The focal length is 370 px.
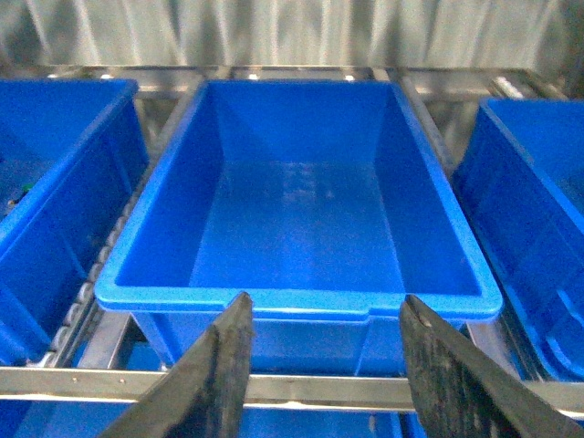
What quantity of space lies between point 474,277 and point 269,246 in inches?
13.03

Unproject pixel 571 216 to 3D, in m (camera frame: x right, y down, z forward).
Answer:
(0.297, -0.008, 0.382)

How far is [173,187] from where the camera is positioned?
486 mm

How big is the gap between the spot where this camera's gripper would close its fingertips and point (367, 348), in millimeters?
289

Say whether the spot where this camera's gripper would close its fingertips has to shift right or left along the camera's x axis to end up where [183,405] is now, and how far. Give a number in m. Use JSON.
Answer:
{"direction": "left", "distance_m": 0.027}

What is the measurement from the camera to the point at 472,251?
350 millimetres

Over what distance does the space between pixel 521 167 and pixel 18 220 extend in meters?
0.60

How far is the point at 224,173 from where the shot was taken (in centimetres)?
74.8

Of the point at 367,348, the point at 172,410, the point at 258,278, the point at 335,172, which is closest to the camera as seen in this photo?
the point at 172,410

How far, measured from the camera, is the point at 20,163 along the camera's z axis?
0.76 m

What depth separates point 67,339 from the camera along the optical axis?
44.1 centimetres

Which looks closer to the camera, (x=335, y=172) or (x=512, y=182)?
(x=512, y=182)

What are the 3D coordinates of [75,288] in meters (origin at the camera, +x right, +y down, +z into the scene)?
(-0.293, 0.088, 0.490)

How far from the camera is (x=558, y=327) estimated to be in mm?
396

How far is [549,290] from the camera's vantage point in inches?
16.21

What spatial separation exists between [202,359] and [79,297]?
0.49 metres

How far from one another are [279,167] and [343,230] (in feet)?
0.76

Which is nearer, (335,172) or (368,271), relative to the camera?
(368,271)

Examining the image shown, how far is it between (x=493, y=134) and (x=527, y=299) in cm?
24.4

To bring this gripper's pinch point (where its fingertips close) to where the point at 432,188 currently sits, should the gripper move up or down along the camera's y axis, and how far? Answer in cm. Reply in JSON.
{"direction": "up", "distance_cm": 6.4}

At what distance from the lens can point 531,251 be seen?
441 millimetres

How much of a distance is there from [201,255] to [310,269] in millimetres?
174

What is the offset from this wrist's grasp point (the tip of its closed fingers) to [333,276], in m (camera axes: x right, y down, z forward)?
(0.053, 0.056, 0.440)

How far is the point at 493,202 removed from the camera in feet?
1.74

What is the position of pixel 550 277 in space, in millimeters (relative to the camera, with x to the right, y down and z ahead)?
(295, 61, 410)

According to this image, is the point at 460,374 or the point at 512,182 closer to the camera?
the point at 460,374

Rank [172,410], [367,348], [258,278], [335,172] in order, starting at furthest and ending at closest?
1. [335,172]
2. [258,278]
3. [367,348]
4. [172,410]
